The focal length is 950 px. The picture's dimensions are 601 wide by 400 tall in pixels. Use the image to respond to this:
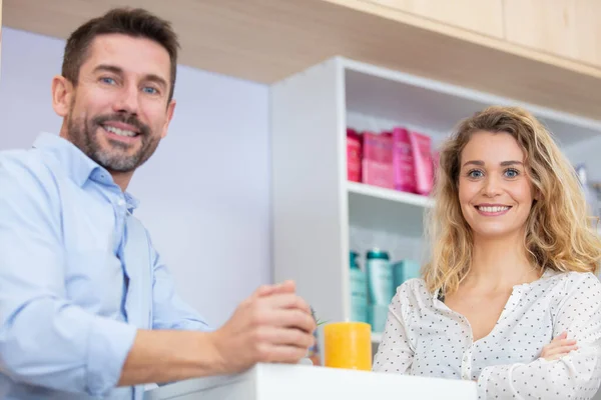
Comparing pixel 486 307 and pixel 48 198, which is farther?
pixel 486 307

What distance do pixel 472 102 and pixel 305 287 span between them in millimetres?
776

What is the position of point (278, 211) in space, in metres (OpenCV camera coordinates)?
(-0.06, 0.03, 2.65)

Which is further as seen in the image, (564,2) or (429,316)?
(564,2)

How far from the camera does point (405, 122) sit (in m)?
2.96

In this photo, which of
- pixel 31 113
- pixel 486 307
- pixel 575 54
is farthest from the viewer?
pixel 575 54

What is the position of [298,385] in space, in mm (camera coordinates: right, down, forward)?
(-2, 233, 1193)

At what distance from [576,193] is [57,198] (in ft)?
3.84

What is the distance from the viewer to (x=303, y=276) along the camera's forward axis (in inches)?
99.7

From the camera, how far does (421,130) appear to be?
9.86 feet

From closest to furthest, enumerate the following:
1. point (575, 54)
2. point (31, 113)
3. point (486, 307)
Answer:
point (486, 307)
point (31, 113)
point (575, 54)

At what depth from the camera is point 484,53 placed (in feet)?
8.50

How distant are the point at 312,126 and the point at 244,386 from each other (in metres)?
1.46

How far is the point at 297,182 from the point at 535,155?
771 mm

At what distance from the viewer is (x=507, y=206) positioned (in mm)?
1976

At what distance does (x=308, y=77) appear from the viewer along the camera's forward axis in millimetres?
2631

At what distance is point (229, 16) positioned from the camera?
2.34m

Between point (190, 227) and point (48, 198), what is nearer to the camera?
point (48, 198)

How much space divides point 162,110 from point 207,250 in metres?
0.95

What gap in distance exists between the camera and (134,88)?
5.23 ft

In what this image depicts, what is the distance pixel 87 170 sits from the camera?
147cm

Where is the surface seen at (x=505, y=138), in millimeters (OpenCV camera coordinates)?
(438, -132, 2037)

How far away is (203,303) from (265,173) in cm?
43
